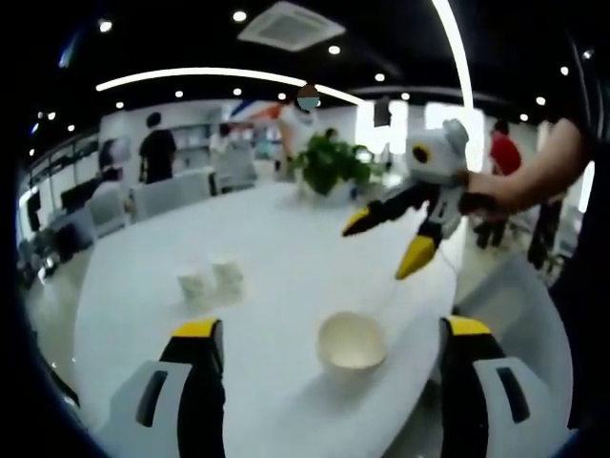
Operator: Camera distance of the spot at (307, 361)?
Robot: 25.3 cm
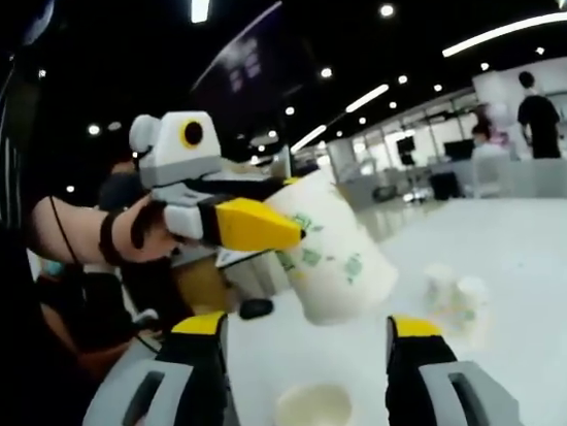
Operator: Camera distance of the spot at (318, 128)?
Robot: 557.3 cm
